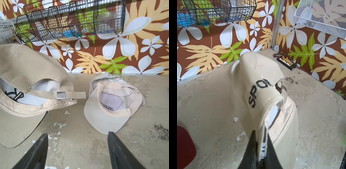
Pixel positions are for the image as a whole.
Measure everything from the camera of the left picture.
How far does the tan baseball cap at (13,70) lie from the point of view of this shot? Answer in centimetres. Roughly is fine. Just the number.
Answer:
19
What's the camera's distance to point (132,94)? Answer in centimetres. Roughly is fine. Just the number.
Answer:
47
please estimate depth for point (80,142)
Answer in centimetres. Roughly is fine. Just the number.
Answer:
37
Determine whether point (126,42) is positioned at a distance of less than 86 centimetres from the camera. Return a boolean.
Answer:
true
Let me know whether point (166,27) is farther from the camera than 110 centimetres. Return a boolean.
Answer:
false
